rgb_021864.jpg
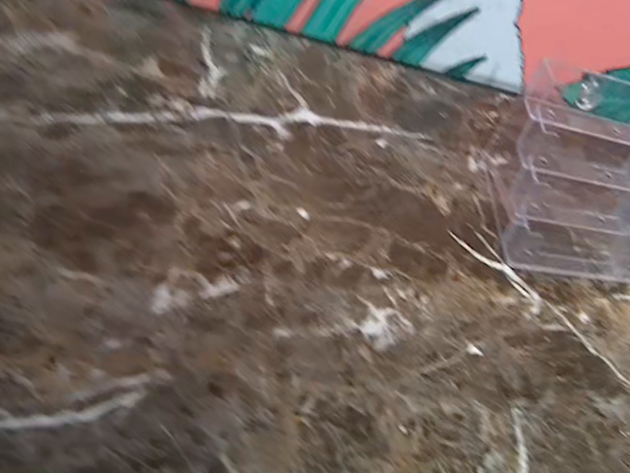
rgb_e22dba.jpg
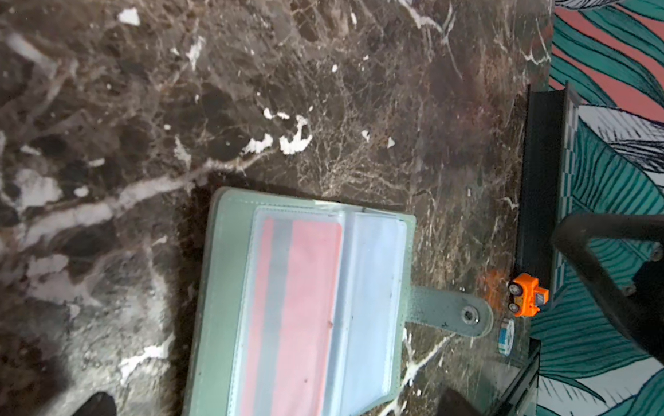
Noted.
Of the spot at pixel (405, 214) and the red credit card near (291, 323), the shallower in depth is the red credit card near (291, 323).
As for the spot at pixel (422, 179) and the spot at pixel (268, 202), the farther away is the spot at pixel (422, 179).
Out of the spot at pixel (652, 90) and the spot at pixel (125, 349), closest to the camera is the spot at pixel (125, 349).
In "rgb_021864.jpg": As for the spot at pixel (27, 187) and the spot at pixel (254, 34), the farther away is the spot at pixel (254, 34).
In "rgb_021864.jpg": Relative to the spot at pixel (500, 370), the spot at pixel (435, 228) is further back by 0.055 m.
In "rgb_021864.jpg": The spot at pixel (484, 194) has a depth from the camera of 0.410 m.
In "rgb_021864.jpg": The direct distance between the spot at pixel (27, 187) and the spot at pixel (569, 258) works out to 0.346 m.
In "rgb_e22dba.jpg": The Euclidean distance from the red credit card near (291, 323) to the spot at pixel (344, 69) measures 0.113 m.
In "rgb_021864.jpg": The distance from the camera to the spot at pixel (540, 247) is 0.387 m.
